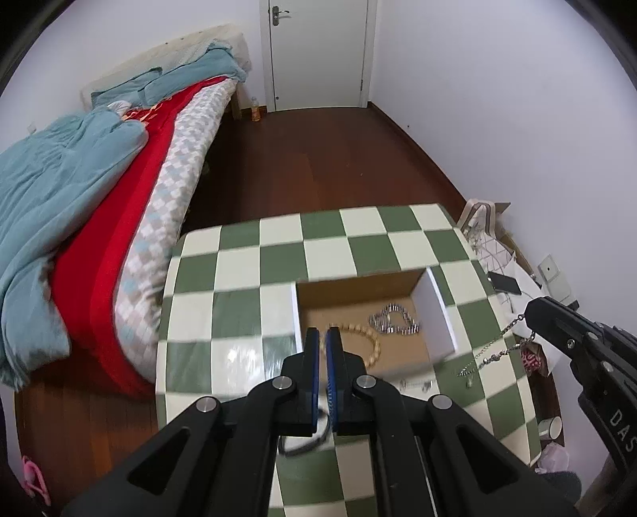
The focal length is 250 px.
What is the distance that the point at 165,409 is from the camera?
248 mm

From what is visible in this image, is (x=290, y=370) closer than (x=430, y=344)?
Yes

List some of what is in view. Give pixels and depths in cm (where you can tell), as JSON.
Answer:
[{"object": "heavy silver link bracelet", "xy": [394, 322]}, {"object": "bed", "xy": [120, 199], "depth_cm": 42.7}, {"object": "wooden bead bracelet", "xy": [370, 346]}, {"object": "silver chain", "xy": [496, 350]}, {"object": "open white cardboard box", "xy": [436, 314], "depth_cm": 28.4}, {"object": "black wristband", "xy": [303, 449], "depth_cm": 23.7}]

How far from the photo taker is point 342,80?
168.4 centimetres

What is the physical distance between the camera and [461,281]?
0.376m

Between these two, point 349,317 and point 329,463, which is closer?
point 329,463

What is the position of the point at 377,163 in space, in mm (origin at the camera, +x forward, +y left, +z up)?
(1357, -343, 645)

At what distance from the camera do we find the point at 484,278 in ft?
1.248

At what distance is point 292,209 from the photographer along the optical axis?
3.620ft

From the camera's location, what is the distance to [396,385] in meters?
0.285

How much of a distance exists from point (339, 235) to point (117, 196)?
21.85 inches

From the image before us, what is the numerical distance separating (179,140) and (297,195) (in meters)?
0.642

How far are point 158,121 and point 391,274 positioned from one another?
1094mm

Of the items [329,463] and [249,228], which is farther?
[249,228]

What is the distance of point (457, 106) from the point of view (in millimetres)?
898

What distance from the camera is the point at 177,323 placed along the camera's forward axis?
1.062 feet

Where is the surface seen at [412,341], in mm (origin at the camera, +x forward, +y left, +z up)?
(318, -130, -101)

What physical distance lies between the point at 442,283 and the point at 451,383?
0.548 ft
